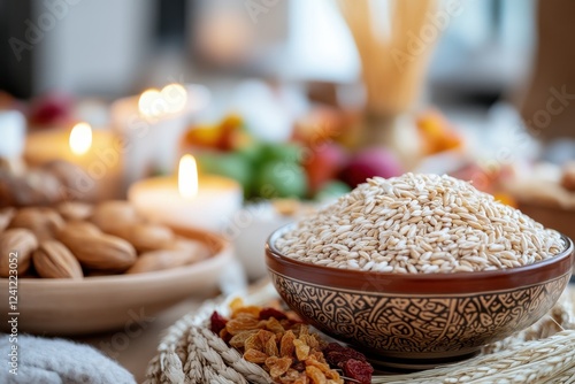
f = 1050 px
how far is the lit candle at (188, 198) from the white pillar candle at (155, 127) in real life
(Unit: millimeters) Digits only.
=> 110
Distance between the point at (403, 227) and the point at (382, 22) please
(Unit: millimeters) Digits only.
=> 416
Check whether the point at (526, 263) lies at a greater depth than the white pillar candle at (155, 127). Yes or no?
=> No.
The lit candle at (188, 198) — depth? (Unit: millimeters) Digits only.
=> 712
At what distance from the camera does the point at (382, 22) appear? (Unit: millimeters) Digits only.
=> 902
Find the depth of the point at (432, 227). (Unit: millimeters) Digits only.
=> 521
